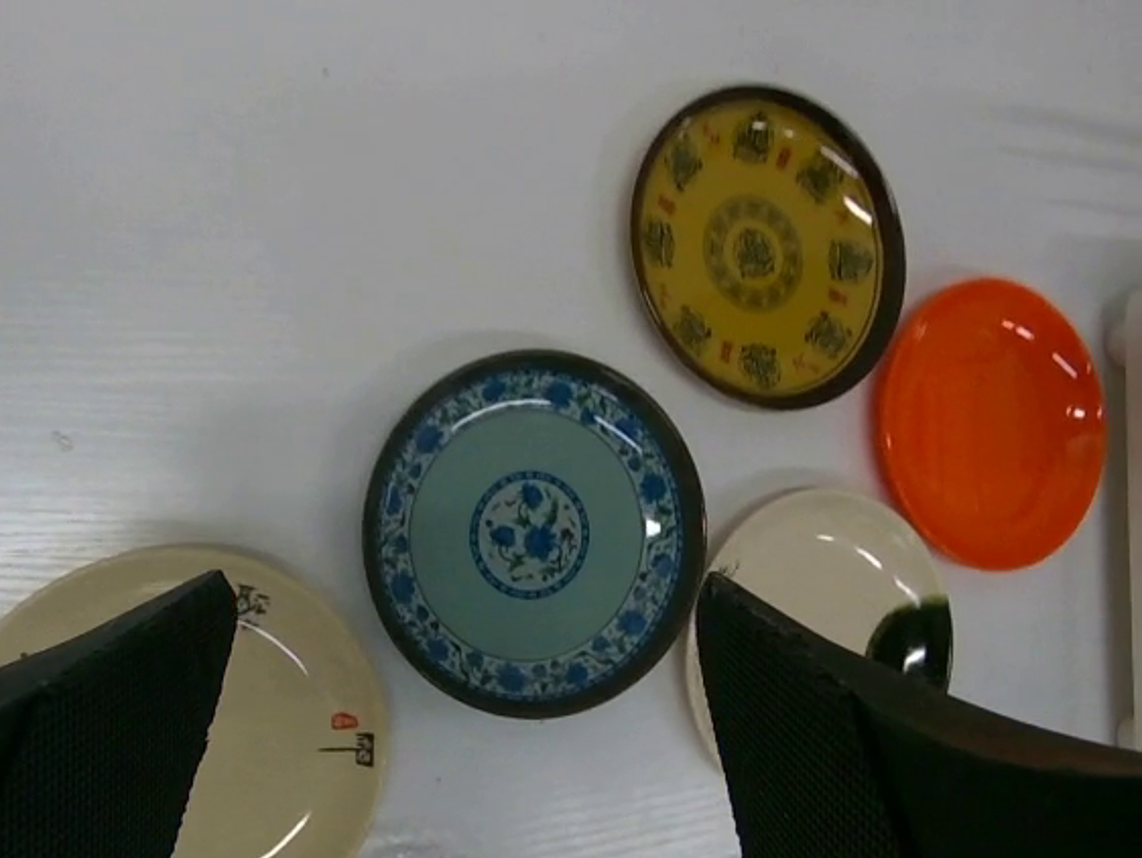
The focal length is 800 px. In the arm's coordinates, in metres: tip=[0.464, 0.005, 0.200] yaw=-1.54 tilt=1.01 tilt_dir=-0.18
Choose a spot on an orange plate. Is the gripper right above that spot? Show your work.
Orange plate: pixel (990, 417)
Where the gripper would land: (338, 576)
Offset right in the picture ≈ 0.338 m
Offset up in the picture ≈ 0.086 m
Picture right, in the arm's axes = (cos(yaw), sin(yaw)) = (cos(-1.54), sin(-1.54)) = (0.031, -1.000)
Picture up, in the arm's axes = (-sin(yaw), cos(yaw)) = (1.000, 0.031)
Move = offset right × picture right + offset up × picture up = 0.338 × (0.031, -1.000) + 0.086 × (1.000, 0.031) = (0.096, -0.335) m
New position = tip + move = (0.464, 0.005) + (0.096, -0.335) = (0.560, -0.330) m
Length of the move = √(0.096² + (-0.335)²) = 0.348 m
Lined up (within 0.02 m)? 0.348 ≥ 0.02, so no
